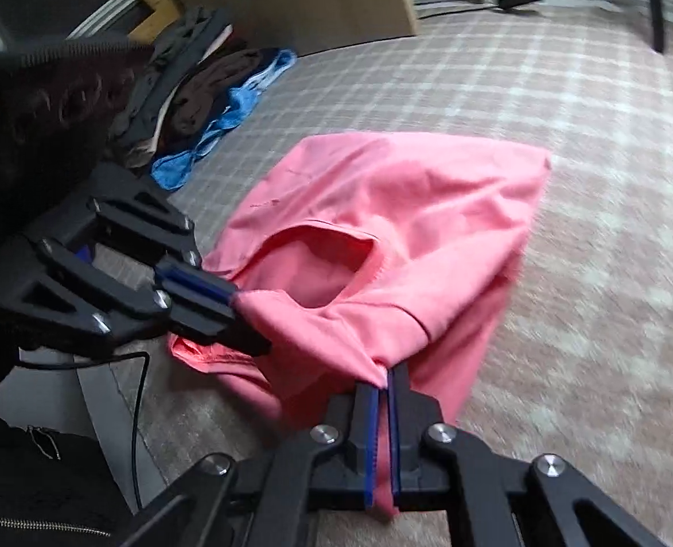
1. Give me the depth of the checked carpet at pixel column 669, row 234. Answer in centimeters. Leave out the unit.
15.0
2. Give me the depth of pixel column 638, row 39. Answer in centimeters. Leave out the unit.
22.7
3. Give me the depth of pixel column 668, row 236. Answer in centimeters. Leave out the unit.
15.1
4. Give me the depth of pixel column 235, row 59. Answer in centimeters. Leave out the unit.
50.6
5. Give me the depth of pixel column 283, row 123. Answer in centimeters. Leave out the unit.
45.8
6. Give me the depth of pixel column 433, row 74. Answer in centimeters. Leave out the unit.
35.2
7. From this vantage point, how far off is pixel column 549, row 195, in centimeters? Leave out the unit.
21.1
